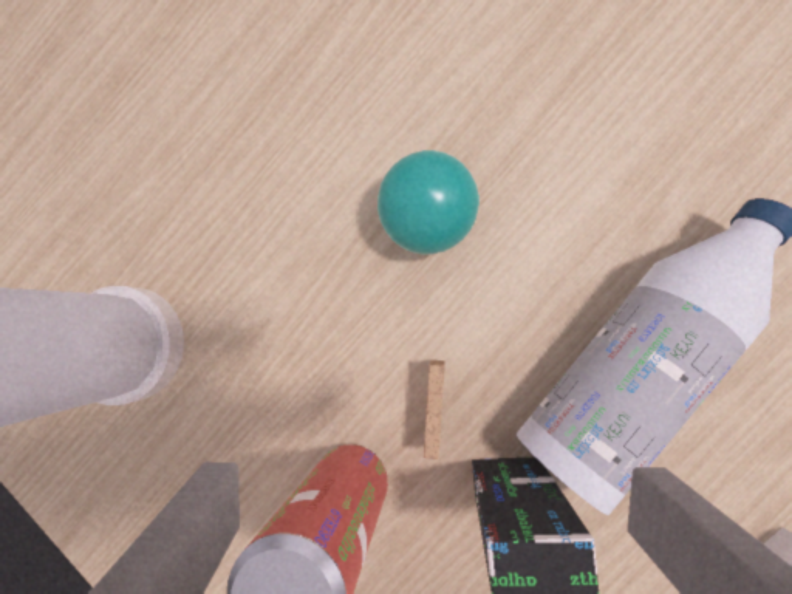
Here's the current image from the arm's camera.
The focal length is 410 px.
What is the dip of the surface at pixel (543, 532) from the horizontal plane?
89°
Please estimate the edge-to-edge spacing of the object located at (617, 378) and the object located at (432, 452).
2 in
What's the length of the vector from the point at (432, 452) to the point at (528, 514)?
3 in
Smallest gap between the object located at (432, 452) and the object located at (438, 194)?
3 in
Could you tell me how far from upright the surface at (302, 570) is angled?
90°
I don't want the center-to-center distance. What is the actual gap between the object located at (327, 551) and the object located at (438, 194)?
6 in
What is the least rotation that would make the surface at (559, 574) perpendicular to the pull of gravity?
0°
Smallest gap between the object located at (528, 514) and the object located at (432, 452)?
1 in
